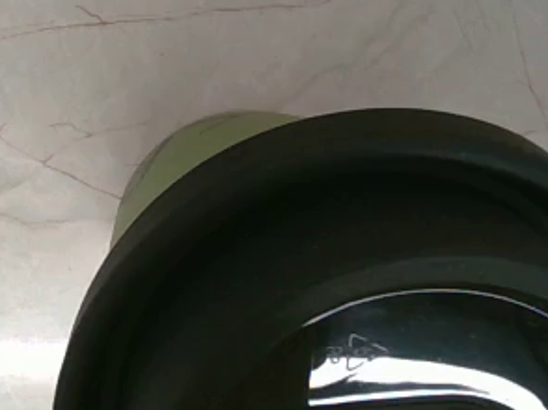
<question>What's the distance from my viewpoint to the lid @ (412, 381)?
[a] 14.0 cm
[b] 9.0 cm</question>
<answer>b</answer>
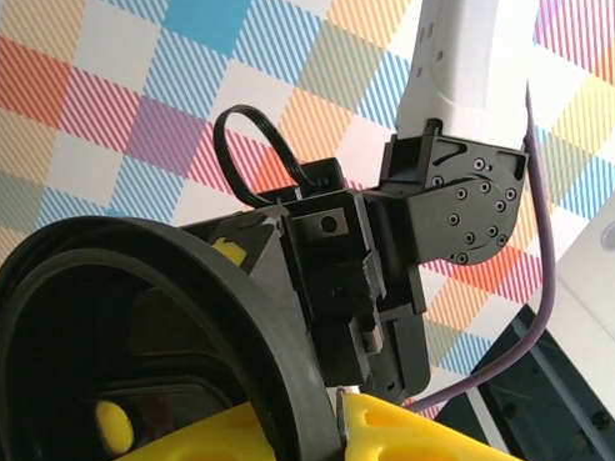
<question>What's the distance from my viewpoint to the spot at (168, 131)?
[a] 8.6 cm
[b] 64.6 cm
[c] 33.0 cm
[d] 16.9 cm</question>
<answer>b</answer>
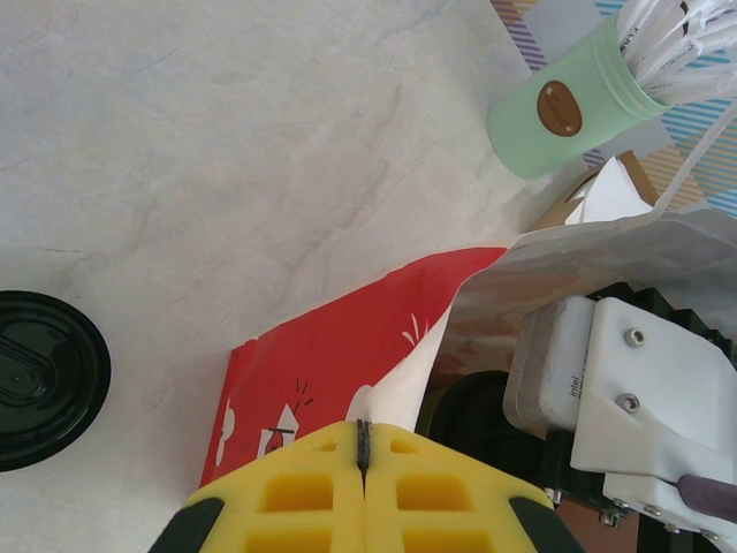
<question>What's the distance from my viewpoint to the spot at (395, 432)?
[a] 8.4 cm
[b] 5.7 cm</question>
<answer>a</answer>
